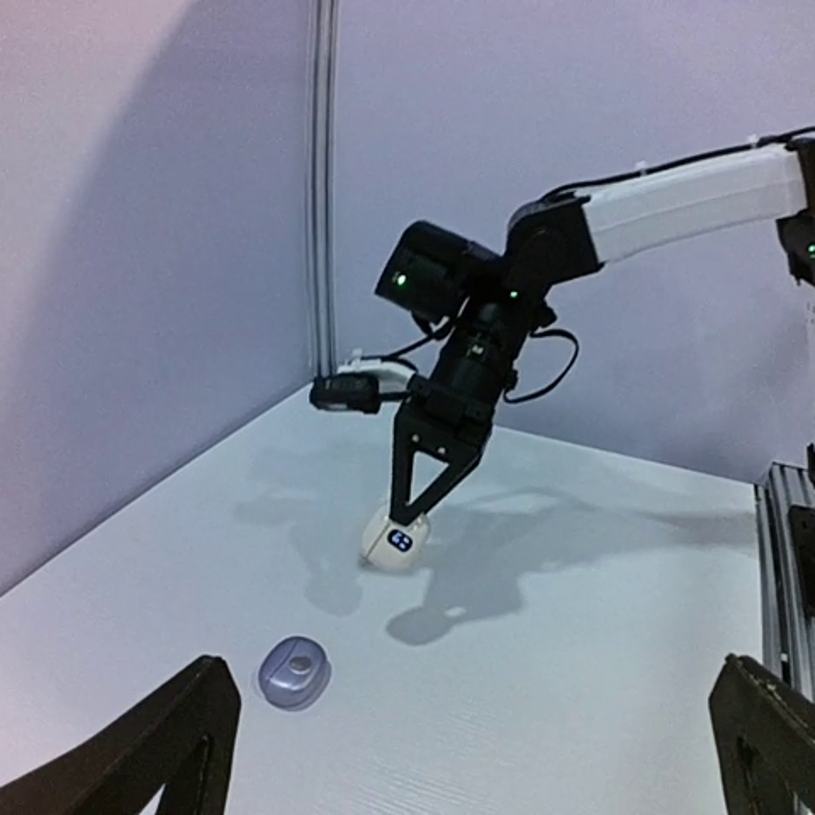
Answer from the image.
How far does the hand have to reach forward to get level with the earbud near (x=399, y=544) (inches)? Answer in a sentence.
The remaining forward travel before the fingers are even with the earbud near (x=399, y=544) is 11.3 inches.
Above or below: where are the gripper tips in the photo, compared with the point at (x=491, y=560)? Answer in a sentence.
In the photo, the gripper tips are below the point at (x=491, y=560).
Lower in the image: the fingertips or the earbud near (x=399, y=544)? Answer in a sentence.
In the image, the fingertips appear lower than the earbud near (x=399, y=544).
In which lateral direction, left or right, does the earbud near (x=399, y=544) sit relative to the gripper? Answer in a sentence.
The lateral correction needed for the earbud near (x=399, y=544) is to the left.
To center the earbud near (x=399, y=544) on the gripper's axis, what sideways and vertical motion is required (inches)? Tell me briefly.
It's 2.3 inches to the left and 7.8 inches down.
